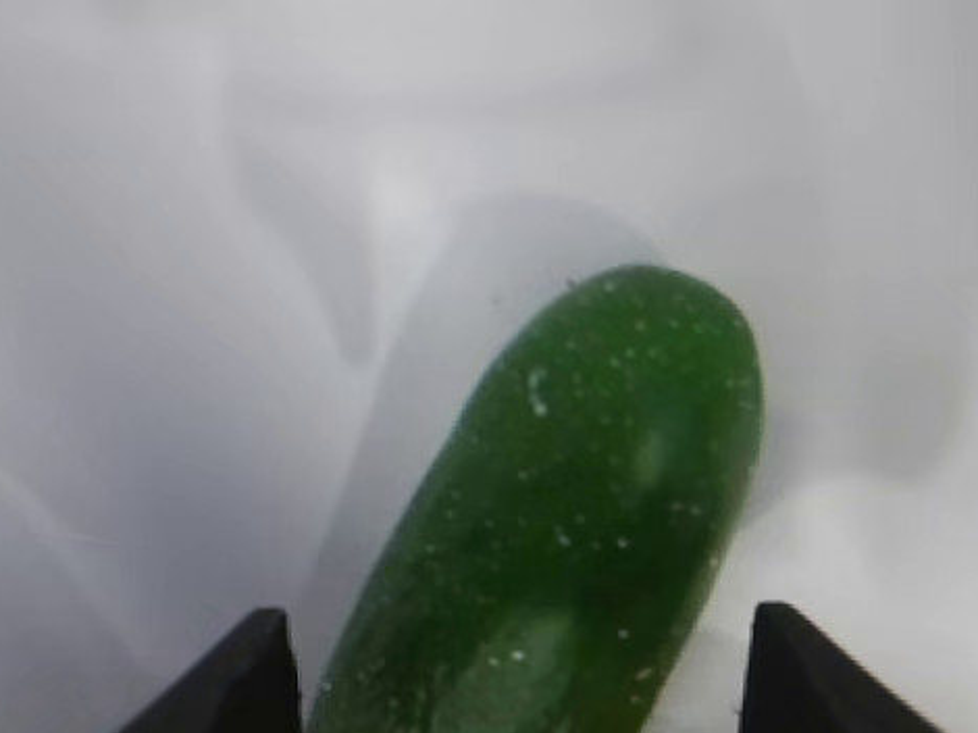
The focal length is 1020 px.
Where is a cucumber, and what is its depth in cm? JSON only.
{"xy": [539, 588], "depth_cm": 11.7}
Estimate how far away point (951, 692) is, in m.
0.141
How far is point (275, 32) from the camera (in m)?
0.161
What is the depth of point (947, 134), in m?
0.124
